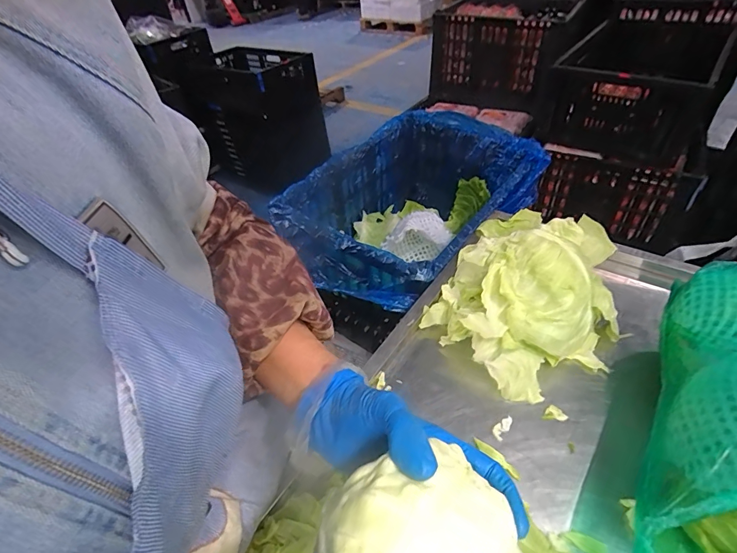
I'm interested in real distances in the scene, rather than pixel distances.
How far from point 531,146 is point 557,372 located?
0.51 metres

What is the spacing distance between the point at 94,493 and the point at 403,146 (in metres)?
0.93

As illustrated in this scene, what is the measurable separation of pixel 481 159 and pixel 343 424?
2.567 feet

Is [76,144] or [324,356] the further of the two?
[324,356]

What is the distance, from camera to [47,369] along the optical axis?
152 millimetres

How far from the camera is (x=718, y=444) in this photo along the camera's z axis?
28.5cm

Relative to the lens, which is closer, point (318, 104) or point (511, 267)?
point (511, 267)

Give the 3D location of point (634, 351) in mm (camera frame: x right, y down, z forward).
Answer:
(330, 93, 492)

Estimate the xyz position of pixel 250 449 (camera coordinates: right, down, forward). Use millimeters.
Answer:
(-98, 144, 329)

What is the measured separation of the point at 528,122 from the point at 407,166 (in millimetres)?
646

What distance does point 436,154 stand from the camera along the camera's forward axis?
37.65 inches

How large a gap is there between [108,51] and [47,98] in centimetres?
3.6

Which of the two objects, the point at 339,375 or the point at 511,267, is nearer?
the point at 339,375

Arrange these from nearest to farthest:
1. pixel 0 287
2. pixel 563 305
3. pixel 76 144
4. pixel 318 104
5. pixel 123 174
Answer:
pixel 0 287
pixel 76 144
pixel 123 174
pixel 563 305
pixel 318 104

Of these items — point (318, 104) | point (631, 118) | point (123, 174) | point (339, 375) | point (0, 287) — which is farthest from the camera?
point (318, 104)

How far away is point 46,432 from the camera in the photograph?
5.89 inches

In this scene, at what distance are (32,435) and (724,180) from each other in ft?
4.72

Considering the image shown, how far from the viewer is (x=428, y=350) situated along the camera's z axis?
1.700ft

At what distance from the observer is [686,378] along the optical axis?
0.35 meters

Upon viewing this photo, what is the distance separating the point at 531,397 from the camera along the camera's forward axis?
0.45 meters

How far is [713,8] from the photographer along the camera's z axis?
1223mm

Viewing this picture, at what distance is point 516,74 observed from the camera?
4.539 ft

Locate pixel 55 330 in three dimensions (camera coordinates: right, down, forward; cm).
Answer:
(-12.8, 2.2, 16.2)
